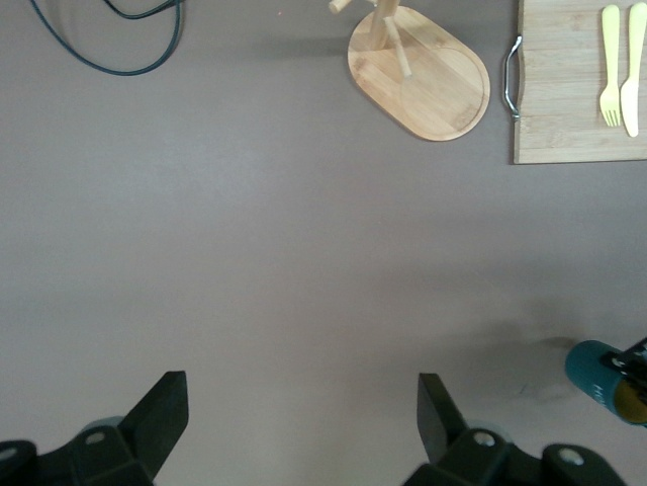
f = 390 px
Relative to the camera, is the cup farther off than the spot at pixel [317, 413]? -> No.
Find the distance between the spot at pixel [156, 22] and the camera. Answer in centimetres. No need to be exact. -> 56 cm.
